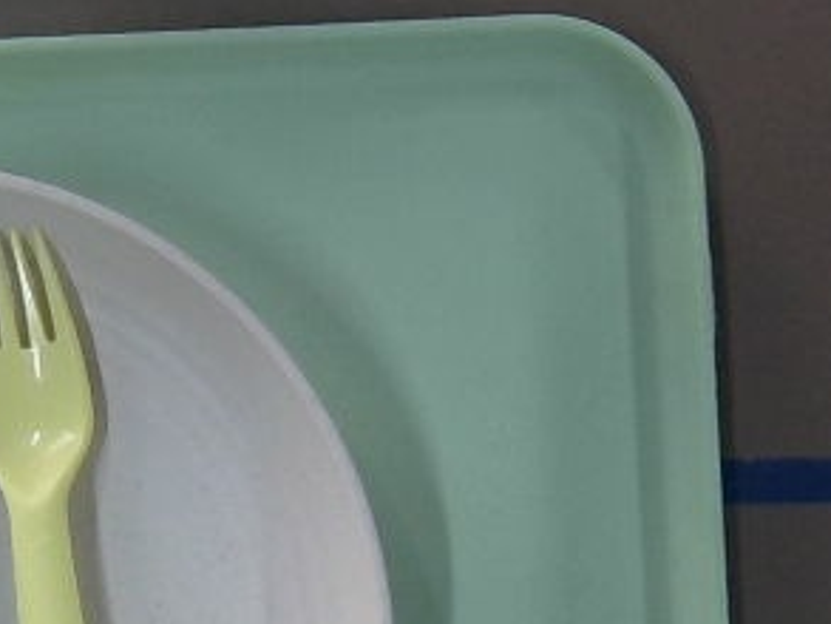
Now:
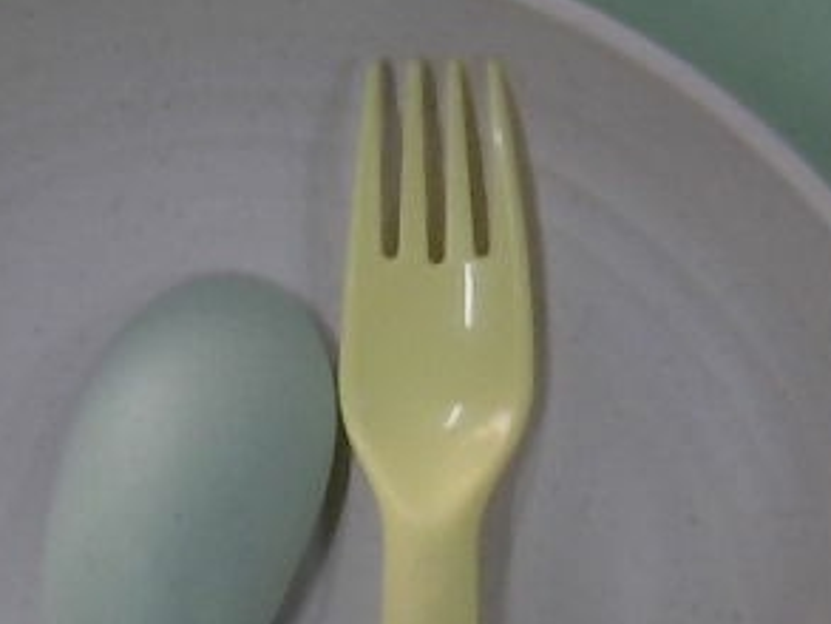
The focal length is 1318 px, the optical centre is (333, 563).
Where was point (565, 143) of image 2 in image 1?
[88, 270]
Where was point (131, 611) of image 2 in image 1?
out of view
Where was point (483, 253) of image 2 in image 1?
[52, 339]
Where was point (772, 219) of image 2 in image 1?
[202, 303]
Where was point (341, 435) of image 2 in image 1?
out of view
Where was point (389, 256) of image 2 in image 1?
out of view
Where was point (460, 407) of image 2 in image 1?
[49, 432]
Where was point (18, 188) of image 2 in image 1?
out of view
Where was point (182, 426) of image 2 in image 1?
out of view
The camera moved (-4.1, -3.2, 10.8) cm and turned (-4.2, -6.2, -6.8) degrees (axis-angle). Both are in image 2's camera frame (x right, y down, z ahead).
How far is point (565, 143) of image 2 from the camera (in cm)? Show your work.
In image 1: (88, 270)
Lens distortion: small
Without the rotation = (88, 270) rotated by (4.2, 6.2, 6.8) degrees = (272, 152)
Disparity in x = 272 − 565 = -293 px
Pixels from centre = 272 − 333 = -61 px
Depth = (focal length × move right − pixels from centre × move ahead) / disparity = (1318 × (-4.1) − (-61) × 10.8) / (-293) = (-5403.8 − (-658.8)) / (-293) = -4745 / (-293) = 16.2 cm
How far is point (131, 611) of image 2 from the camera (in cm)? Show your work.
In image 1: out of view, so can't triangulate
Depth by eye ≈ 16.9 cm
